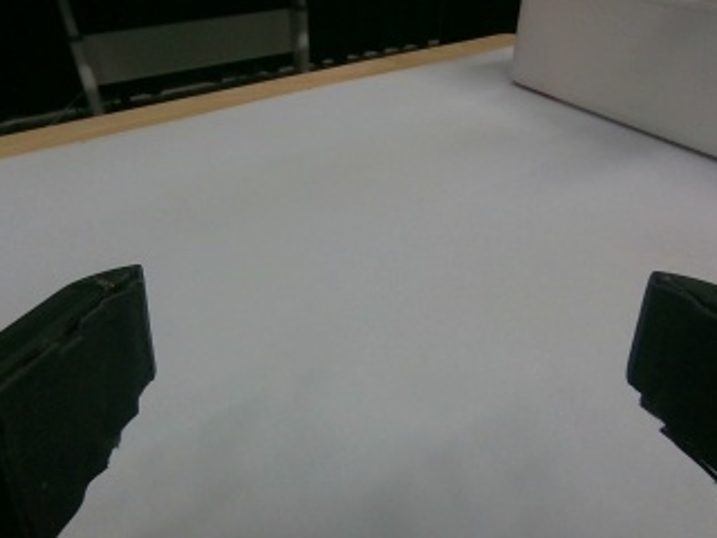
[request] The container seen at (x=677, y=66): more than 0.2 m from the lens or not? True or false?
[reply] True.
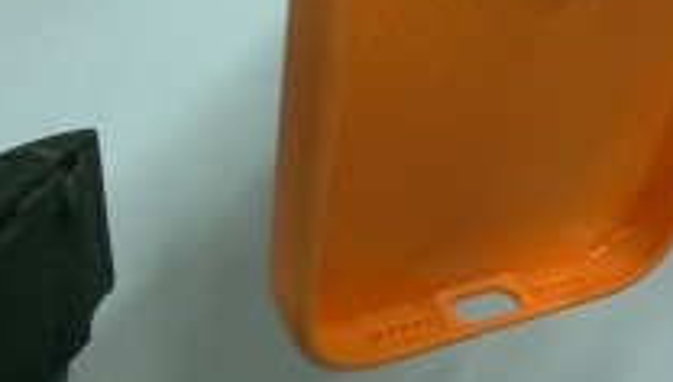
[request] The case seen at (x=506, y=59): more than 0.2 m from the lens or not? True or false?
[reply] False.
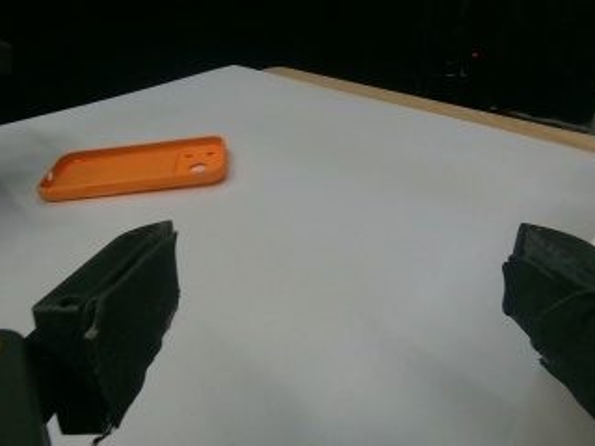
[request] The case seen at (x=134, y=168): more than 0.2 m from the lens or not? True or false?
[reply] True.
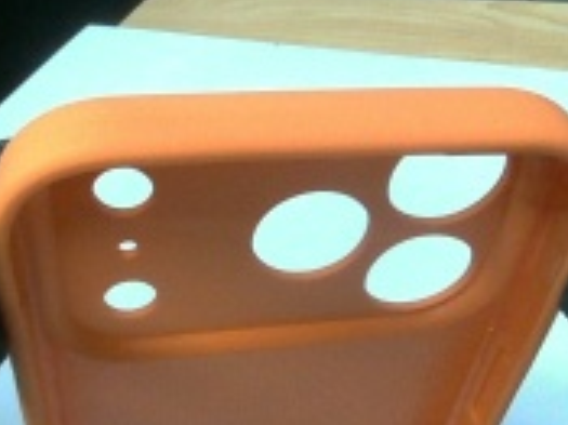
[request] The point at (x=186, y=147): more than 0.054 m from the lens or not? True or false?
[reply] True.
